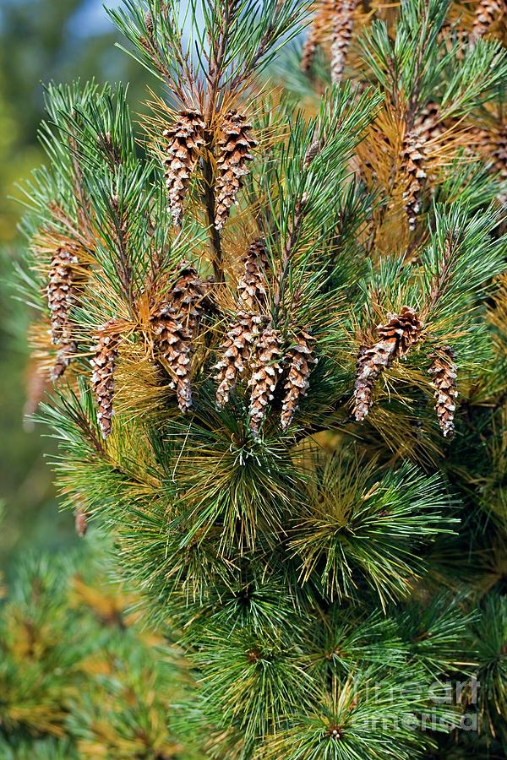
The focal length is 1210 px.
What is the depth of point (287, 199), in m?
1.132
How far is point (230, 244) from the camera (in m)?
1.246
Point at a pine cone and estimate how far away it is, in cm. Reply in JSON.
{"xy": [231, 162], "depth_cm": 113.0}
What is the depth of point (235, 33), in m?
1.144
